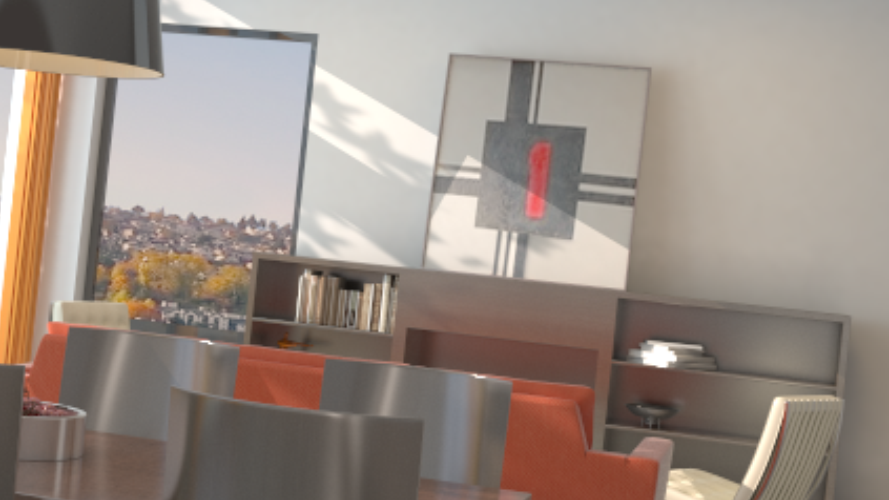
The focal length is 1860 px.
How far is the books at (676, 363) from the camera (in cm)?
1059.0
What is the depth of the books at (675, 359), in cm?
1059.1
